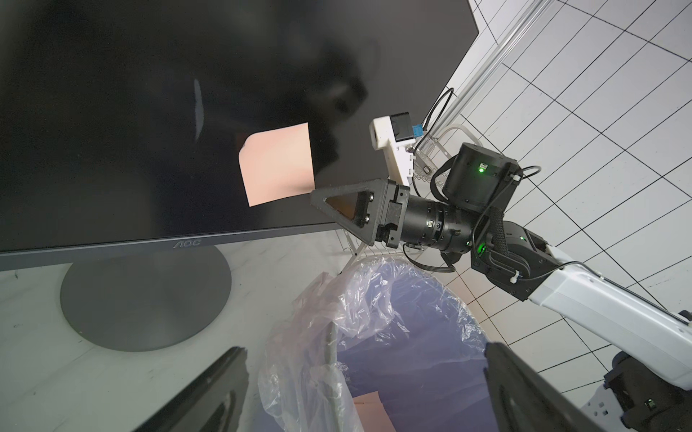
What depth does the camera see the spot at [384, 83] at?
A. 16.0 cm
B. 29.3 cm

B. 29.3 cm

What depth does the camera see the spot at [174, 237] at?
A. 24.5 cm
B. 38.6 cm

A. 24.5 cm

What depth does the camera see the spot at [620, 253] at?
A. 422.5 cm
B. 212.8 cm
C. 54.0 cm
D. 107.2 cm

C. 54.0 cm

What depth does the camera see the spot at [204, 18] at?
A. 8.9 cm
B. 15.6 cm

B. 15.6 cm

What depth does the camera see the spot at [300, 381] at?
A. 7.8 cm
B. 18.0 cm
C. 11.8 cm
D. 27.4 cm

B. 18.0 cm

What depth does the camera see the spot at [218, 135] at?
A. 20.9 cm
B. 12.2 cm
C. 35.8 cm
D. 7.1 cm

A. 20.9 cm

